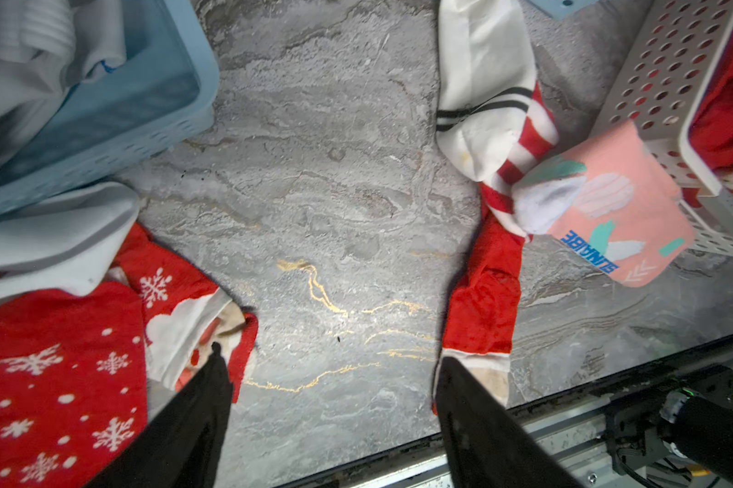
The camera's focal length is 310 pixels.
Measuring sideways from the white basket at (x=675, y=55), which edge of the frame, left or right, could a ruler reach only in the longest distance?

left

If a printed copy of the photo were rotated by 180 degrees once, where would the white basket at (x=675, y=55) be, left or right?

left

